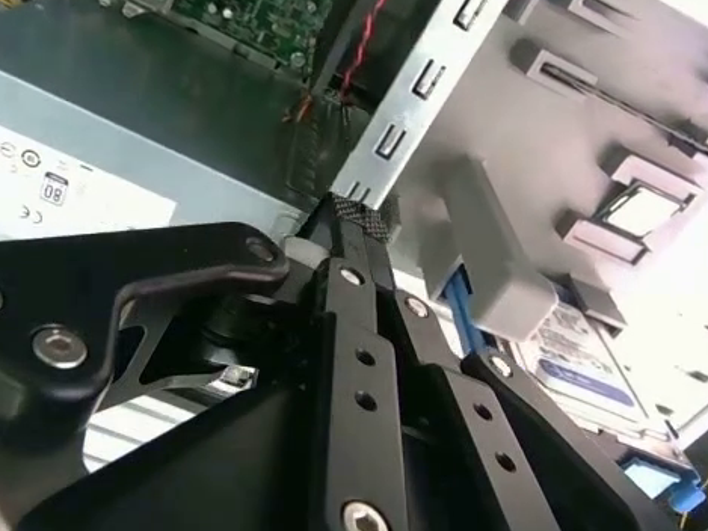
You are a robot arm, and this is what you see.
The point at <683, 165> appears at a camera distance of 15 inches.
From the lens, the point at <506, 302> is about 10 inches away.
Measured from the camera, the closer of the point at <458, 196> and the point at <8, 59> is the point at <8, 59>.
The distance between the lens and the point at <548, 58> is 13 inches.
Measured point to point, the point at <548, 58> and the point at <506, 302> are 6 inches apart.
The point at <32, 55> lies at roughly 8 inches from the camera.
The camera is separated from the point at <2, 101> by 8 inches.
